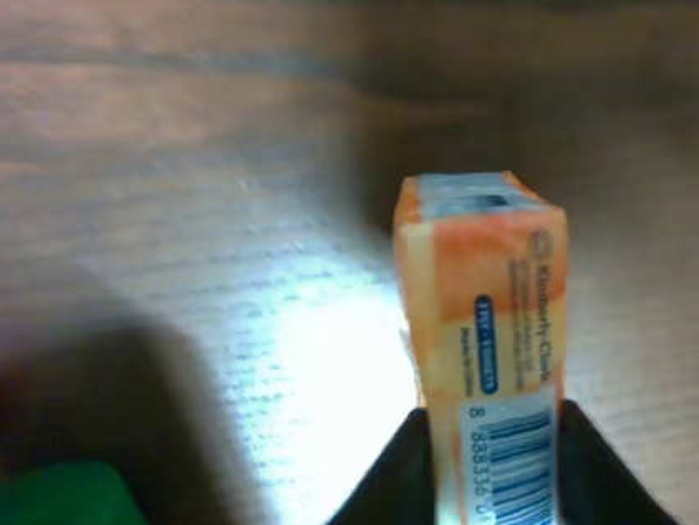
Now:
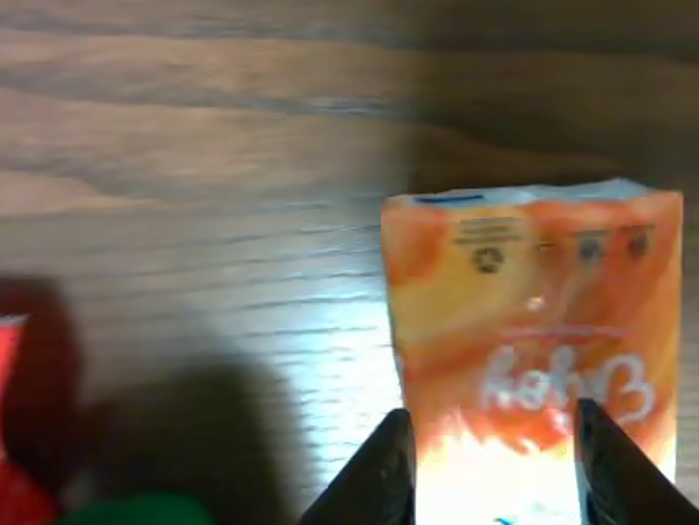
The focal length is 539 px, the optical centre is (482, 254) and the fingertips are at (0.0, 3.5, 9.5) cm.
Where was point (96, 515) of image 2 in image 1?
out of view
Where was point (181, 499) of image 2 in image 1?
[93, 466]
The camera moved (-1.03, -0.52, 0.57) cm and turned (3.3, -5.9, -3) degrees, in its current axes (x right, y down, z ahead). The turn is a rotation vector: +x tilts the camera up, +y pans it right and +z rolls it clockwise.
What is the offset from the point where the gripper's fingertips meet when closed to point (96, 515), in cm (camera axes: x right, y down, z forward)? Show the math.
Same point in image 1: out of view, so can't triangulate
Depth ≈ 12.6 cm
Right of the camera = (x − centre x) × depth / focal length = (96 − 482) × 12.6 / 539 = -9.0 cm
Down from the camera = (y − centre y) × depth / focal length = (515 − 254) × 12.6 / 539 = 6.1 cm
Offset = (right, down, depth) − fingertips = (-9.0, 6.1, 12.6) − (0.0, 3.5, 9.5) = (-9.0, 2.6, 3.1) cm
Between the fingers? no
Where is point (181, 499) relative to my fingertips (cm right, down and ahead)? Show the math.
Same point in image 1: (93, 466)
Lens distortion: small
Corrected for the turn = (93, 466) rotated by (-3.3, 5.9, 3) degrees = (154, 469)
Shift in y = 469 − 499 = -30 px
Pixels from centre = 469 − 254 = 215 px
Depth = (focal length × move down − pixels from centre × move ahead) / shift = (539 × (-0.52) − 215 × 0.57) / (-30) = (-280.28 − 122.55) / (-30) = -402.83 / (-30) = 13.4 cm
Right of the camera ≈ -7.6 cm
Down from the camera ≈ 6.2 cm
Offset = (right, down, depth) − fingertips = (-7.6, 6.2, 13.4) − (0.0, 3.5, 9.5) = (-7.6, 2.7, 3.9) cm
Between the fingers? no
